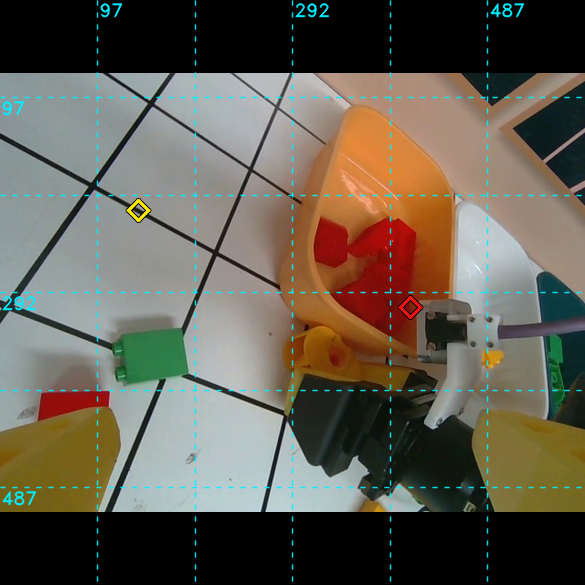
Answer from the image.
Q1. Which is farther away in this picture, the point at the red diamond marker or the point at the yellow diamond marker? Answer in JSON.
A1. {"answer": "point at the red diamond marker"}

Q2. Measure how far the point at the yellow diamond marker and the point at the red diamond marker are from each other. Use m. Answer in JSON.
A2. {"answer_m": 0.264}

